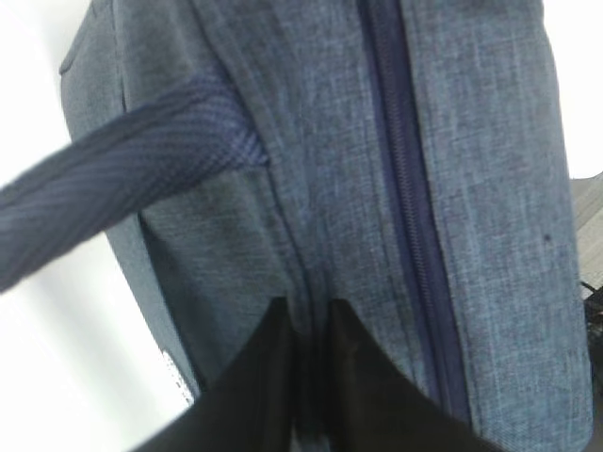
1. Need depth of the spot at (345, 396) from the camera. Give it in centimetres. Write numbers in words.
eight centimetres
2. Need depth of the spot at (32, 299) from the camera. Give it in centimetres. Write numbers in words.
twenty-five centimetres
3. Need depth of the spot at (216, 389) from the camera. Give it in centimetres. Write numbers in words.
eight centimetres
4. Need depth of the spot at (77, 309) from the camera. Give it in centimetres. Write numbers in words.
twenty-six centimetres
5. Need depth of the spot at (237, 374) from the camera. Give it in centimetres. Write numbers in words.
eight centimetres
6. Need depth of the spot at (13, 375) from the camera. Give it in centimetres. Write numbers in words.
twenty-six centimetres
